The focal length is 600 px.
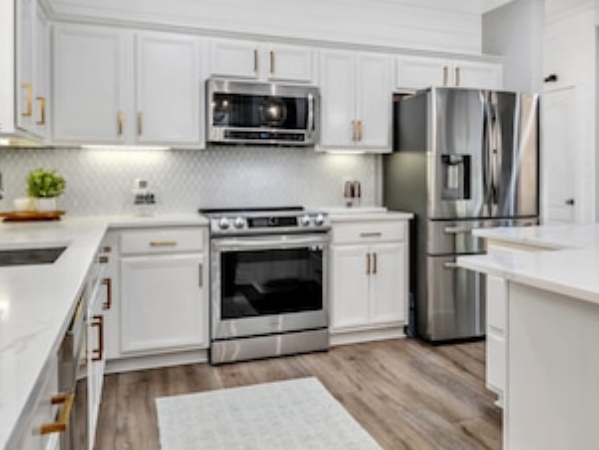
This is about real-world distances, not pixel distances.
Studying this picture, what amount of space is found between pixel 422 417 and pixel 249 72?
2.57 m

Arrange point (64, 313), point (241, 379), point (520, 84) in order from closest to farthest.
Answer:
1. point (64, 313)
2. point (241, 379)
3. point (520, 84)

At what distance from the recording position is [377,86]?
4494 mm

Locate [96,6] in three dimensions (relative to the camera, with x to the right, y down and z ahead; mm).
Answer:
(-1333, -1483, 4237)

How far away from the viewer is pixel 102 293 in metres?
3.15

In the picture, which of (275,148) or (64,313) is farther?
(275,148)

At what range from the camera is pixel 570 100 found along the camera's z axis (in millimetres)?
5367

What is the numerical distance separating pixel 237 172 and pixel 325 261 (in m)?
0.99

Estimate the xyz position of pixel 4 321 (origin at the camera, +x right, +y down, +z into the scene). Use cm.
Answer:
(-58, 19, 136)

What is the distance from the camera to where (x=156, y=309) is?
3907 mm

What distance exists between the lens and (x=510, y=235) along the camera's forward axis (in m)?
2.92

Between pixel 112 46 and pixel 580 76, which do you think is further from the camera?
pixel 580 76

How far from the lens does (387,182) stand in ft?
15.8

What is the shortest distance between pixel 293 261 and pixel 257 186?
31.0 inches

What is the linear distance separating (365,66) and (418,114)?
579 millimetres

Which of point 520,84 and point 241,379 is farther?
point 520,84

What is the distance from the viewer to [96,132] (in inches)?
160

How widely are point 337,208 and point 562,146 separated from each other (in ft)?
8.05

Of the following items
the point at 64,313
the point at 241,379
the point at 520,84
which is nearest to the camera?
the point at 64,313

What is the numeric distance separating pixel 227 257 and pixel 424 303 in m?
1.43

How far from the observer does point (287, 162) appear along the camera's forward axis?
4.65m

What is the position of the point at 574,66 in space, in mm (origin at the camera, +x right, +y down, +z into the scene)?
(2630, -1517, 5304)

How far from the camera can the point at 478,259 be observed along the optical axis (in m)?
1.95
